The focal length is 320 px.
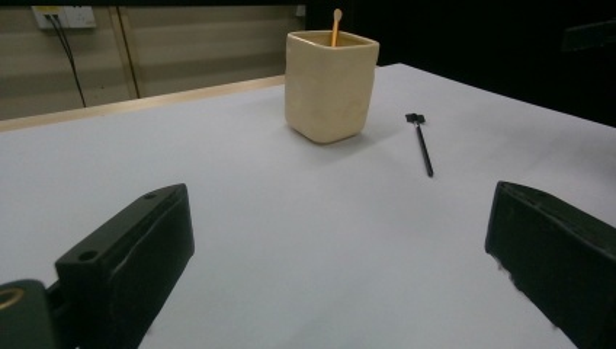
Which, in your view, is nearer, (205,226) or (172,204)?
(172,204)

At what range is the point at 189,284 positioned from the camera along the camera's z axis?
199mm

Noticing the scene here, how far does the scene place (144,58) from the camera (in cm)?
135.1

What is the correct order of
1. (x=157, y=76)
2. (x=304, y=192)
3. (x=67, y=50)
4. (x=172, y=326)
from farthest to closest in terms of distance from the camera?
1. (x=157, y=76)
2. (x=67, y=50)
3. (x=304, y=192)
4. (x=172, y=326)

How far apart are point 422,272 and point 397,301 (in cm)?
3.4

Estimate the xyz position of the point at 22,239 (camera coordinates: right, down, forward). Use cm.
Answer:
(-20.0, 4.6, 22.0)

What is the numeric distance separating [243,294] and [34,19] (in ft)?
4.48

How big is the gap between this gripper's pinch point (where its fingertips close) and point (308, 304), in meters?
0.11

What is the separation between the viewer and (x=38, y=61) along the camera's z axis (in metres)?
1.11

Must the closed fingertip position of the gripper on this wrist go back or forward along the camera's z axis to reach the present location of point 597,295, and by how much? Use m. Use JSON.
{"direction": "back", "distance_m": 0.051}

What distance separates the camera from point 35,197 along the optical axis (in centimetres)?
25.7

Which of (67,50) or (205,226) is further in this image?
(67,50)

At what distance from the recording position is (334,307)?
0.19m

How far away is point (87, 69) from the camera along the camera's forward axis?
1217 millimetres

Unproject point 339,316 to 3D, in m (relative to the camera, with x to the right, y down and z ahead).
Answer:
(0.019, 0.085, 0.189)

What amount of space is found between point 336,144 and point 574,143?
0.33 meters

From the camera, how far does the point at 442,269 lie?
225 mm

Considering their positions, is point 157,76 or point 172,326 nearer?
point 172,326

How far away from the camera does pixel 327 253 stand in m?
0.23

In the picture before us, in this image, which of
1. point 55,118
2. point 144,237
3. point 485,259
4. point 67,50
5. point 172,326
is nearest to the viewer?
point 144,237

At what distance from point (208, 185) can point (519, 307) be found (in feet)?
0.84

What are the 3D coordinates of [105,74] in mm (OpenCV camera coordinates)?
(-819, -404, 1267)

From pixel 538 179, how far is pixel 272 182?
0.943 ft

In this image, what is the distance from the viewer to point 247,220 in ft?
0.83

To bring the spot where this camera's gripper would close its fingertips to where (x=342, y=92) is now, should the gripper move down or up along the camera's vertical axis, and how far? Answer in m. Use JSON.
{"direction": "up", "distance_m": 0.093}

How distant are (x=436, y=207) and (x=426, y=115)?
227mm

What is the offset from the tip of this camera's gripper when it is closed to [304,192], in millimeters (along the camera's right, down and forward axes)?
(-13, 10, 177)
